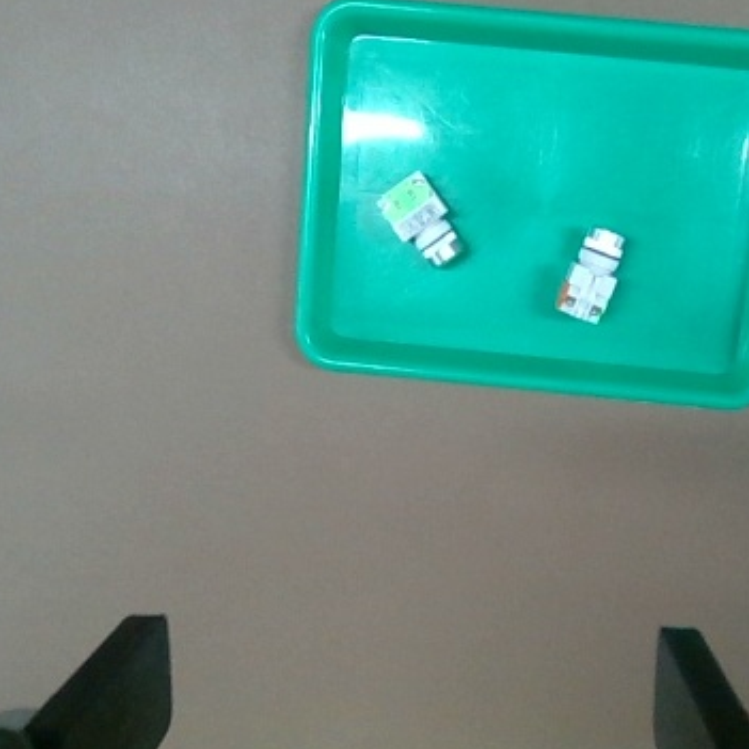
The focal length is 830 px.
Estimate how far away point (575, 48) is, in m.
0.559
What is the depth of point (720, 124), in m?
0.570
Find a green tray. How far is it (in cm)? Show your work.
Pixel: (555, 126)
Opposite edges: (536, 386), (570, 14)
Size in pixels = √((570 − 536)² + (386 − 14)²) = 374 px
True size ≈ 25.0 cm
Distance from the camera = focal length × true size / size in pixels = 830 × 25.0 / 374 = 55.5 cm
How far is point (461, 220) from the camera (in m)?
0.589
